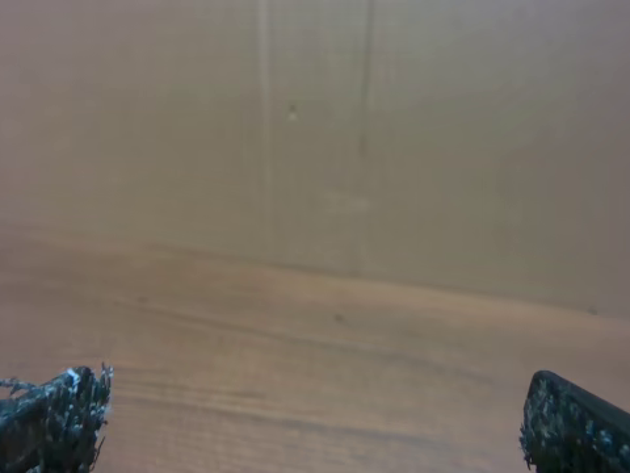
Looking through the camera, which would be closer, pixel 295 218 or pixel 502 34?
pixel 502 34

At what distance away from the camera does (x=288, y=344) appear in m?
0.472

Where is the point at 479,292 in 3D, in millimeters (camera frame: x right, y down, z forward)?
(219, 74, 562)

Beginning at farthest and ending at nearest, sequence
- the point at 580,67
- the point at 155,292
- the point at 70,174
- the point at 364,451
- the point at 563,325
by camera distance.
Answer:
1. the point at 70,174
2. the point at 155,292
3. the point at 563,325
4. the point at 580,67
5. the point at 364,451

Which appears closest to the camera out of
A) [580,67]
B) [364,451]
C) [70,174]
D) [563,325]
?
[364,451]

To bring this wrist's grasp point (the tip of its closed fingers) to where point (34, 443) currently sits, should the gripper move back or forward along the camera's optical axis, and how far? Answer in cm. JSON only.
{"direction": "back", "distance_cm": 2.5}

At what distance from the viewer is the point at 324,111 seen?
1.812 ft

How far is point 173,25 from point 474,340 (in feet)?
1.838

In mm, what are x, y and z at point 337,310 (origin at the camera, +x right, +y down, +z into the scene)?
(29, 92, 533)

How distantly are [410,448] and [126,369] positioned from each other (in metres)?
0.289

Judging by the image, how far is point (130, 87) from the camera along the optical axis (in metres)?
0.641

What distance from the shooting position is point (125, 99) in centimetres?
65.1

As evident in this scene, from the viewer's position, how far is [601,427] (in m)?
0.069

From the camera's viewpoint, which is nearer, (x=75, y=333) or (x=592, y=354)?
(x=592, y=354)

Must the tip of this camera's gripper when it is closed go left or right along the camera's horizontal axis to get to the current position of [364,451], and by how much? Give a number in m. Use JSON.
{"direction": "right", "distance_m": 0.038}

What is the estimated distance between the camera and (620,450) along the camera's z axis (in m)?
0.065

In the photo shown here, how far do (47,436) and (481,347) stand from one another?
45.4 centimetres

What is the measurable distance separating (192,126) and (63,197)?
1.039 ft

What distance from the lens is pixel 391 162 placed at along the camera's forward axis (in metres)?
0.545

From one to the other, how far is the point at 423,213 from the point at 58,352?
45.8cm

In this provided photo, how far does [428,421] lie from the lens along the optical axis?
365mm

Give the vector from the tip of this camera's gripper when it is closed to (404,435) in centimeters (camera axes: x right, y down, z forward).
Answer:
(7.4, 13.1, 25.8)

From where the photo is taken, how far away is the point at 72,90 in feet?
2.226

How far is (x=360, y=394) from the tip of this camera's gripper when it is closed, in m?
0.326

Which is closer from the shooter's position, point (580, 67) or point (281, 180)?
point (580, 67)

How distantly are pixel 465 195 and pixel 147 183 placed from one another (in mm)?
487

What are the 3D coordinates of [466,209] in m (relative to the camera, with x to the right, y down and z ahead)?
(0.191, -0.034, 0.533)
